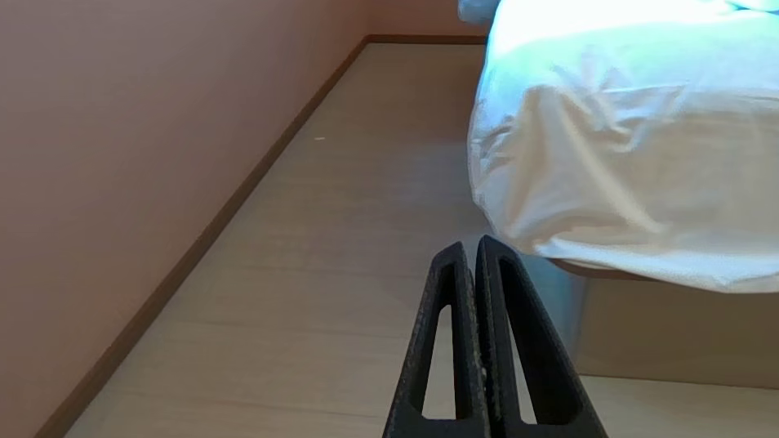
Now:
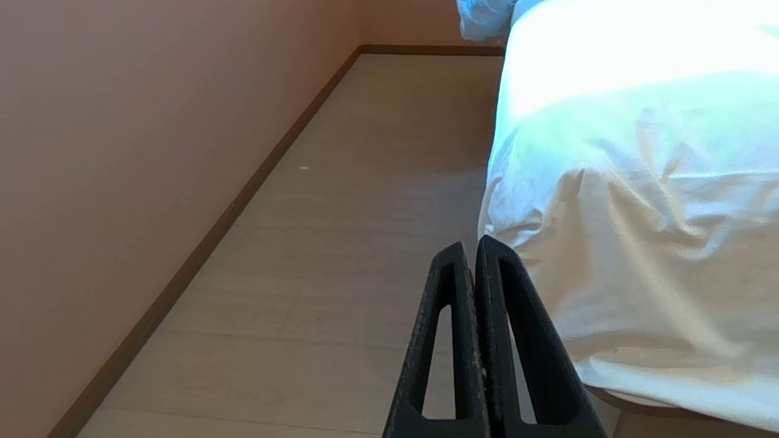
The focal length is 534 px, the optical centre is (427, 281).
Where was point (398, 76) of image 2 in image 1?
[401, 62]
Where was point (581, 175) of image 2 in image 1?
[540, 89]
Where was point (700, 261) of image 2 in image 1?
[627, 153]
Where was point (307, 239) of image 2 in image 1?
[324, 195]
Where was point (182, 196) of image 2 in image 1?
[218, 153]
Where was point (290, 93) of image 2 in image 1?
[305, 73]
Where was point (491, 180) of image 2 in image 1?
[478, 101]
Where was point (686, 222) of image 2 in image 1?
[616, 124]
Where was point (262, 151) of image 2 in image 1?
[281, 122]
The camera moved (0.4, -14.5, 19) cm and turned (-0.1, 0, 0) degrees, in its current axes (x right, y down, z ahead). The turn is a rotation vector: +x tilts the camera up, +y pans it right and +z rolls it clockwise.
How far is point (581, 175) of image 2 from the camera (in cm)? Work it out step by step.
Match in image 1: (540, 89)
Lens distortion: small
Without the rotation = (540, 89) rotated by (0.1, 0, 0) degrees = (540, 88)
Disparity in y = 88 - 175 = -87 px
Pixels from centre = 88 - 281 = -193 px
Depth = (focal length · move down - pixels from centre · move ahead) / disparity = (534 · (-14.5) - (-193) · 19) / (-87) = (-7743 - (-3667)) / (-87) = -4076 / (-87) = 46.9 cm
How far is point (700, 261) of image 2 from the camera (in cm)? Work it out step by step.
Match in image 1: (627, 153)
Lens distortion: small
Without the rotation = (627, 153) rotated by (0.1, 0, 0) degrees = (627, 152)
Disparity in y = 152 - 261 = -109 px
Pixels from centre = 152 - 281 = -129 px
Depth = (focal length · move down - pixels from centre · move ahead) / disparity = (534 · (-14.5) - (-129) · 19) / (-109) = (-7743 - (-2451)) / (-109) = -5292 / (-109) = 48.6 cm
